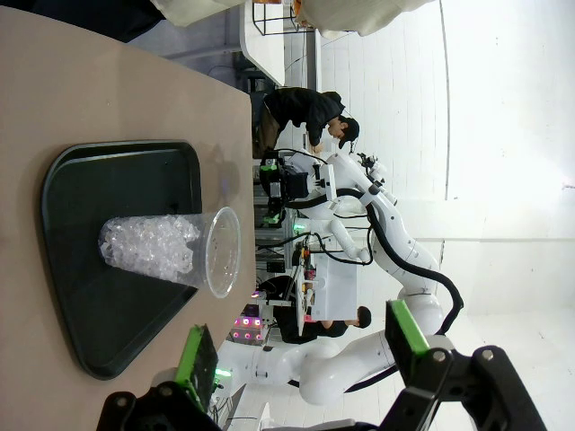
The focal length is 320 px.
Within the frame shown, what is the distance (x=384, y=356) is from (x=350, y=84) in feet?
11.94

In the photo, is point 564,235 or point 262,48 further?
point 564,235

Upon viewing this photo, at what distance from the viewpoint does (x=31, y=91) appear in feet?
0.65

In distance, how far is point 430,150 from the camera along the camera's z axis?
12.431 feet

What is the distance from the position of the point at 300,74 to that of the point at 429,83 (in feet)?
5.34

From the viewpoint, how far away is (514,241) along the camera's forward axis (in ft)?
12.82

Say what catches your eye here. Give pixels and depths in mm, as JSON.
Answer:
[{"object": "iced cup", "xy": [170, 250], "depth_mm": 300}]

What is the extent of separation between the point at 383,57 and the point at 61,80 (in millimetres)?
4082

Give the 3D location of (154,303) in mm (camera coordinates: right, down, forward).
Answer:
(-210, 106, 447)

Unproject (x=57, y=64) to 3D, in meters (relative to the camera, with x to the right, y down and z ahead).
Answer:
(-0.229, -0.163, 0.221)

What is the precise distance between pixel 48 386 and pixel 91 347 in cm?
7.9

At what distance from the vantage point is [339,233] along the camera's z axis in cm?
260.6

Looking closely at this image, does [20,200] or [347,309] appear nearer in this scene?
[20,200]

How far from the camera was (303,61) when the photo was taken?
3.53m

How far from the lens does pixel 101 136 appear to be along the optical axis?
0.31 metres

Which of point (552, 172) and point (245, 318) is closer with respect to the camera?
point (245, 318)

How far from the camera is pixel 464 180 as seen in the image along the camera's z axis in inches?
150.65

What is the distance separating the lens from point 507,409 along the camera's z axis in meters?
0.07
